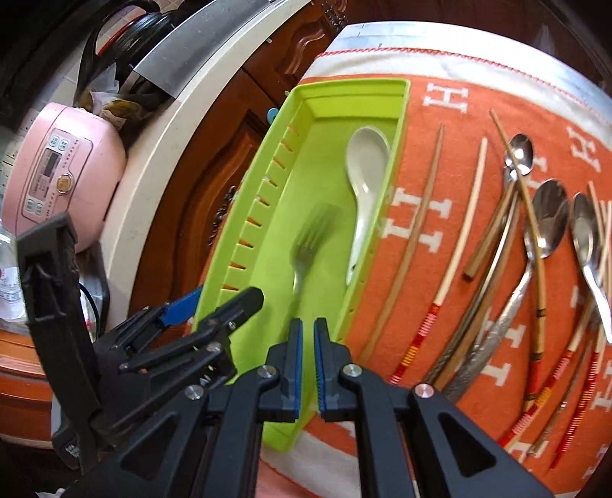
Given 10 inches, is the point at (359, 245) nearer the camera than that? (yes/no)
Answer:
Yes
What distance separates the point at (415, 379) from the camera (inches)? Round it.
Answer:
5 inches
Camera-to-point at (389, 71) range (inches)? Round it.
Answer:
8 inches
Quick sanity check: the point at (396, 341) more than 10 inches out from the camera? (yes/no)
Answer:
No
Quick one: the point at (422, 327) nearer the lens than the point at (236, 235)? (yes/no)
Answer:
Yes
What depth does the camera see the point at (470, 139) at (inches)? Round it.
Answer:
6 inches
